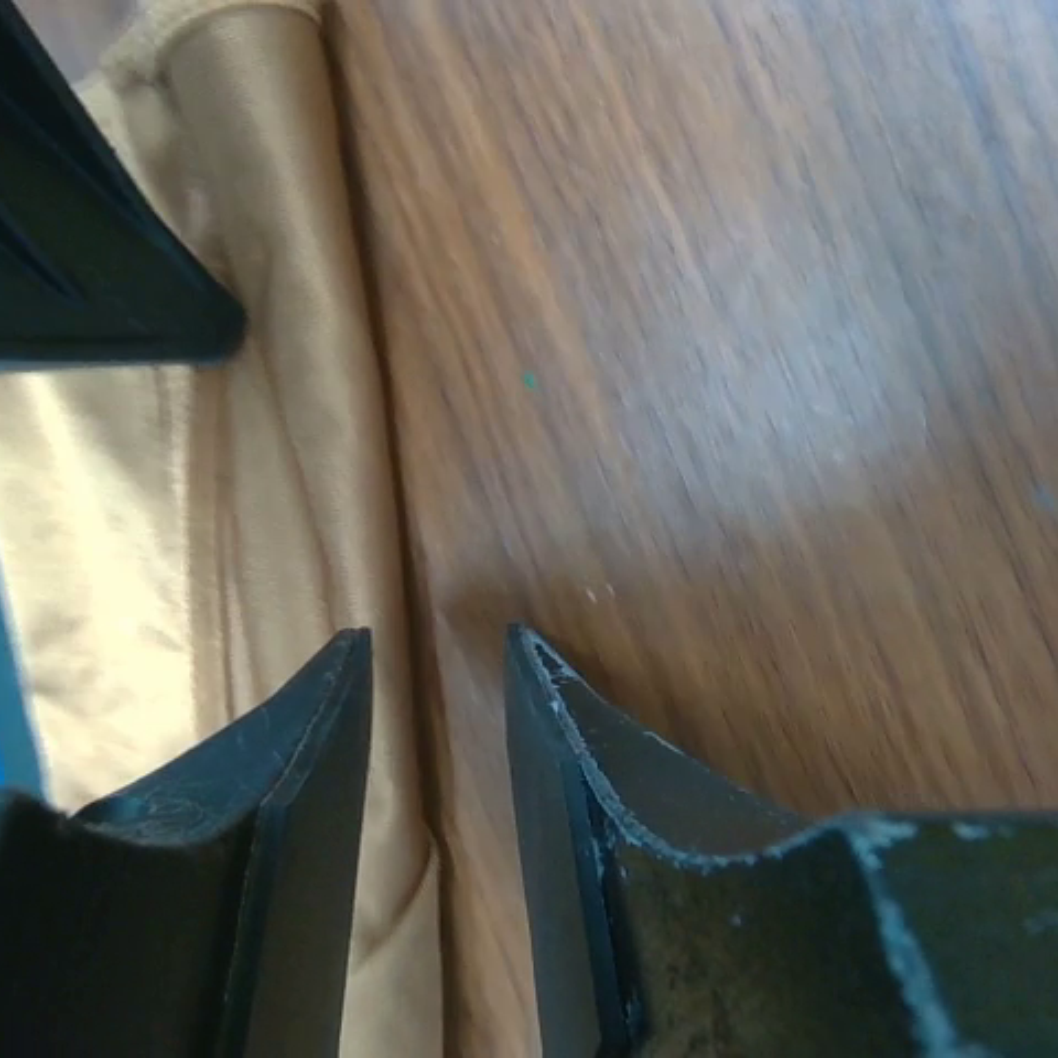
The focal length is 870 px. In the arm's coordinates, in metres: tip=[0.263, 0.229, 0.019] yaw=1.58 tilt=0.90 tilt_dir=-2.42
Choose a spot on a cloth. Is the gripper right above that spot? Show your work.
Cloth: pixel (195, 523)
Going straight down, the gripper lands at: (477, 629)
Offset right in the picture ≈ -0.083 m
Offset up in the picture ≈ 0.008 m
Picture right, in the arm's axes = (cos(yaw), sin(yaw)) = (cos(1.58), sin(1.58)) = (-0.009, 1.000)
Picture up, in the arm's axes = (-sin(yaw), cos(yaw)) = (-1.000, -0.009)
Move = offset right × picture right + offset up × picture up = -0.083 × (-0.009, 1.000) + 0.008 × (-1.000, -0.009) = (-0.007, -0.083) m
Target = tip + move = (0.263, 0.229) + (-0.007, -0.083) = (0.256, 0.146) m
Distance to move = √((-0.007)² + (-0.083)²) = 0.083 m
Lined up (within 0.02 m)? 0.083 ≥ 0.02, so no
